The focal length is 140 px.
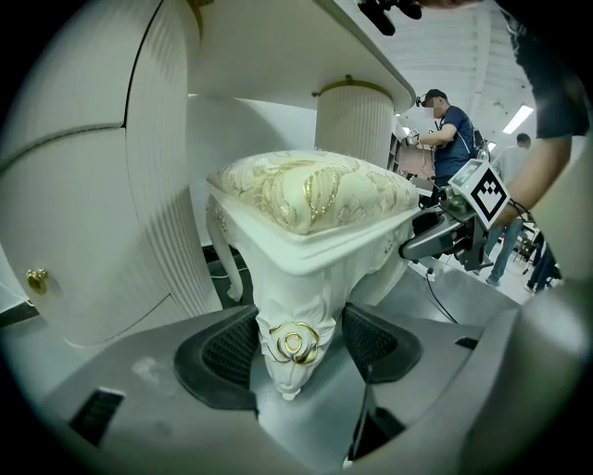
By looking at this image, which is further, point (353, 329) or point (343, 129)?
point (343, 129)

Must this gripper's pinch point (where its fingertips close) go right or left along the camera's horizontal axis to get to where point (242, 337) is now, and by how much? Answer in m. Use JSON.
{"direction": "left", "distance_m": 0.041}

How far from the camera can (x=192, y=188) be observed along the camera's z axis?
1.500 ft

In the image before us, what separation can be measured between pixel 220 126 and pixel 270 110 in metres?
0.242

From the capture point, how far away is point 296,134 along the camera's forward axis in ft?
2.092

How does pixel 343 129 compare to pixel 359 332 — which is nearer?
pixel 359 332

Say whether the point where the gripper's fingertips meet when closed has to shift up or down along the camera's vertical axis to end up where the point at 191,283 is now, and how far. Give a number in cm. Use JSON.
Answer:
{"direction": "down", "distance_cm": 2.6}

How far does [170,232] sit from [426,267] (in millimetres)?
1031

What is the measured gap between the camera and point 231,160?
1.667ft

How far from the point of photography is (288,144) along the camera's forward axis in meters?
0.641

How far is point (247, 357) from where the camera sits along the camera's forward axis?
7.1 cm

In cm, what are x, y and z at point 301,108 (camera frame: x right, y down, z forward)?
(1.5, -67.8, 57.9)

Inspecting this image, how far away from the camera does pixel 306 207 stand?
0.072m

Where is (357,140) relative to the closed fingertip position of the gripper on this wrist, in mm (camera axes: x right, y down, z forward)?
(162, -335, 233)

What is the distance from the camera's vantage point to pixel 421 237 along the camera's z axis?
0.495ft

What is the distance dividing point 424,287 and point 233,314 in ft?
2.711

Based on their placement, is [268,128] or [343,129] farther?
[268,128]

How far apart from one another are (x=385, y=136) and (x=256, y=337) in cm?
53.9

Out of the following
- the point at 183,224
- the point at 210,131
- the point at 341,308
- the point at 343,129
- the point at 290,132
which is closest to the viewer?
the point at 341,308

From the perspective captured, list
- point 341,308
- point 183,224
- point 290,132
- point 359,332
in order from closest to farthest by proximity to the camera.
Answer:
1. point 359,332
2. point 341,308
3. point 183,224
4. point 290,132

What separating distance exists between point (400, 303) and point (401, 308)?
0.024m

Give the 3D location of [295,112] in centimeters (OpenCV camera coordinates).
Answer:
(-1.9, -63.2, 57.2)

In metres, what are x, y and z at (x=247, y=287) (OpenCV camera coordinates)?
(-0.172, 0.169, 0.443)

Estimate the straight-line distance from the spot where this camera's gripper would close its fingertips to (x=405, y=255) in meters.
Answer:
0.146

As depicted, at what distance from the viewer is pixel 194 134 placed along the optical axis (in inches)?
14.84

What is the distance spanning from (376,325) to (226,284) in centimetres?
53.6

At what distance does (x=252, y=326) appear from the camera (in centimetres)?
7.8
